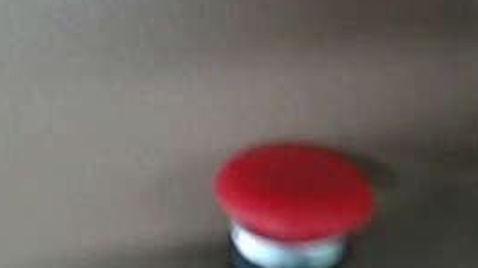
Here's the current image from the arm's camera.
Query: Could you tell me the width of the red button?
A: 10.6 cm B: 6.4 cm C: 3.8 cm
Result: C
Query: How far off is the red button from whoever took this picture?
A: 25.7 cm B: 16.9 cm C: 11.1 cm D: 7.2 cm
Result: B
